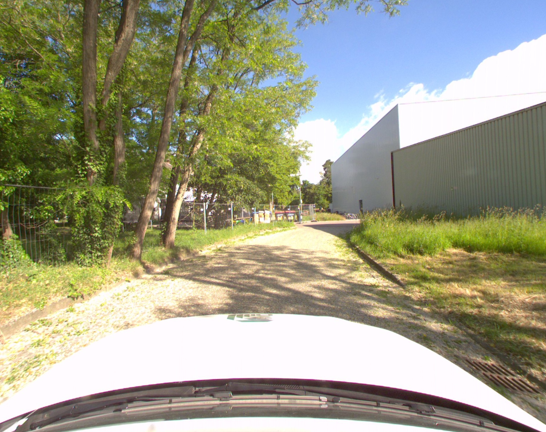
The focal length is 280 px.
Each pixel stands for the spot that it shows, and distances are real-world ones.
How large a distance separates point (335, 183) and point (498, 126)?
69503 millimetres

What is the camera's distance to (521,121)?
11.0 meters

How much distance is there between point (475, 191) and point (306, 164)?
10.2 m

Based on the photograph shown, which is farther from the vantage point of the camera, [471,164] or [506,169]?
[471,164]

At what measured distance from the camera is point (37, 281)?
15.7 feet

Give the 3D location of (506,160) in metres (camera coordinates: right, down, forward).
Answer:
(8.96, -2.15, 11.78)

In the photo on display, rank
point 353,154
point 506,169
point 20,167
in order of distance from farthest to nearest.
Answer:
1. point 353,154
2. point 506,169
3. point 20,167

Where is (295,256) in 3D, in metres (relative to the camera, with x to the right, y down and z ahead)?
(0.68, 1.31, 9.38)

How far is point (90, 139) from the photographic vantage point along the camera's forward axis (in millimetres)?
5097

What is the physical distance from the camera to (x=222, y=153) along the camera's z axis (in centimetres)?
951

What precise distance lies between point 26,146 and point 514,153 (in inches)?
613

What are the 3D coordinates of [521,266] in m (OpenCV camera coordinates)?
(5.13, 1.03, 6.43)

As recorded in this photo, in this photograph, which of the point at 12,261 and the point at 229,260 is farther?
the point at 229,260

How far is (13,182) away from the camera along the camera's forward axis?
179 inches

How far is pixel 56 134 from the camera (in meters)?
5.01

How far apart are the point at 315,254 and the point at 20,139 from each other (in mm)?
8355

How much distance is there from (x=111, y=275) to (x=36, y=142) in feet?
12.3

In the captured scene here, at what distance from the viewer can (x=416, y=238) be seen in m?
8.65

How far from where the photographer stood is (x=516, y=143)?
1125 centimetres

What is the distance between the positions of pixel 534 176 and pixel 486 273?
6.98 meters

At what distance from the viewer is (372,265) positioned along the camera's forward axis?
8.04m

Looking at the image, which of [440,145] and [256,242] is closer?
[256,242]

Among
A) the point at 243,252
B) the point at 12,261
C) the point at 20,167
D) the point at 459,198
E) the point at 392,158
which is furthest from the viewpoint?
the point at 392,158
